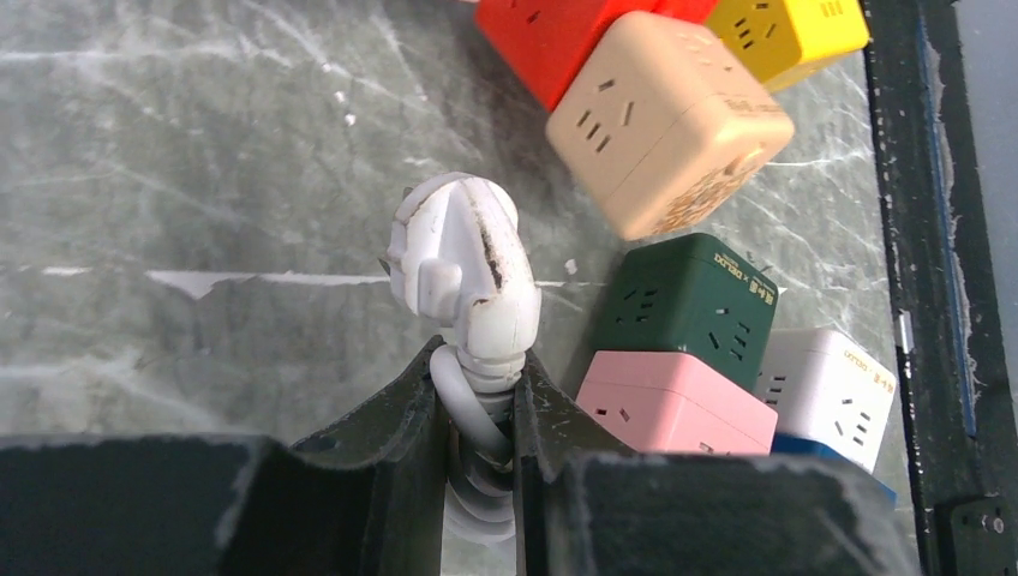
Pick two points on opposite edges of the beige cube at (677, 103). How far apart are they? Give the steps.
Physical size ≈ 6.8 cm
Edges: (585, 186), (732, 55)
Apparent size = √((732 − 585)² + (186 − 55)²) = 197 px
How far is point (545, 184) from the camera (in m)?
0.26
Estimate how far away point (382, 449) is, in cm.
7.4
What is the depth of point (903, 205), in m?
0.37
